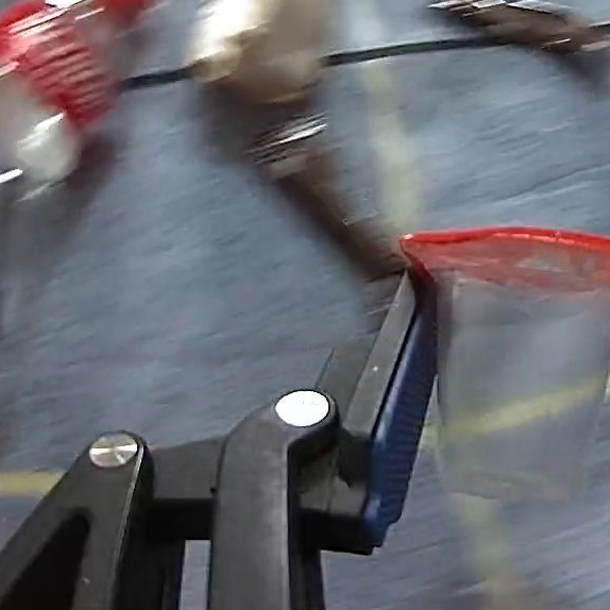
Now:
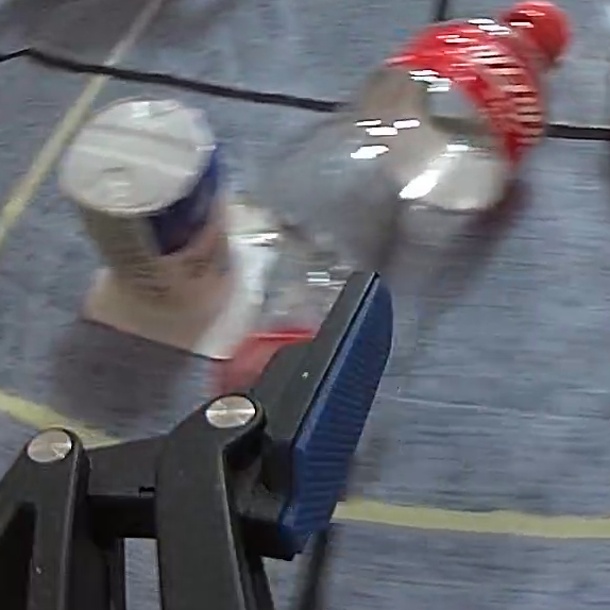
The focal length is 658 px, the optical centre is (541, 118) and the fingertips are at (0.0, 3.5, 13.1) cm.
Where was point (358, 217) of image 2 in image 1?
out of view
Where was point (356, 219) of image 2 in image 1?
out of view
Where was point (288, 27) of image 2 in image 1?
out of view
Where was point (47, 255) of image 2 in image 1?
out of view
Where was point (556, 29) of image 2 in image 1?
out of view
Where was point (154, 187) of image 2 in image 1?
out of view
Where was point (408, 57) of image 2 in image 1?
out of view
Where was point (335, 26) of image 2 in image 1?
out of view
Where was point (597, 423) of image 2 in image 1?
[186, 366]
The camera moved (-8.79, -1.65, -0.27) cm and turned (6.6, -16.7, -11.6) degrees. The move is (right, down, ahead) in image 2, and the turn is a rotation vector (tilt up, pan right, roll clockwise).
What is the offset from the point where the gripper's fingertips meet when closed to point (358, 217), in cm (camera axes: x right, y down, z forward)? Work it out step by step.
Match in image 1: out of view, so can't triangulate
Depth by eye ≈ 18.7 cm
Right of the camera ≈ -5.4 cm
Down from the camera ≈ 2.9 cm
From the fingertips = (right, down, depth) − fingertips = (-5.4, 2.9, 18.7) − (0.0, 3.5, 13.1) = (-5.4, -0.6, 5.6) cm
Would closing now pinch that exact spot? no
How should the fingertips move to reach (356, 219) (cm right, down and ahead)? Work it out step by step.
Match in image 1: out of view, so can't triangulate
Depth by eye ≈ 18.6 cm
Right of the camera ≈ -5.4 cm
Down from the camera ≈ 2.9 cm
From the fingertips = (right, down, depth) − fingertips = (-5.4, 2.9, 18.6) − (0.0, 3.5, 13.1) = (-5.4, -0.6, 5.5) cm
Would closing now pinch that exact spot? no
